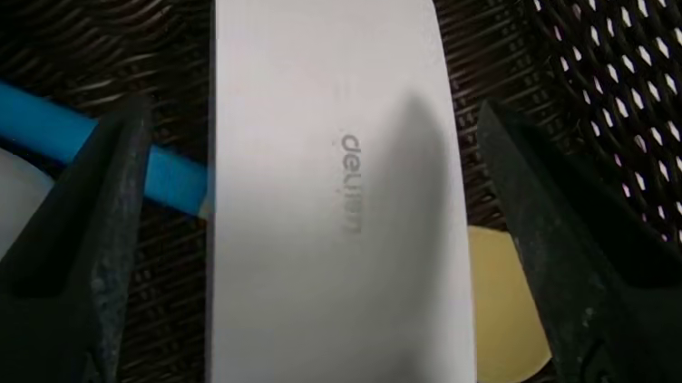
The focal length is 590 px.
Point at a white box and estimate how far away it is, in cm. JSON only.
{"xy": [336, 206], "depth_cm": 13.0}
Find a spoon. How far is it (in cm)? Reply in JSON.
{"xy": [56, 133], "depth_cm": 16.7}
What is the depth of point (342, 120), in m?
0.135
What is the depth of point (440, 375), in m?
0.125
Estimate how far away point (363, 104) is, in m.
0.136
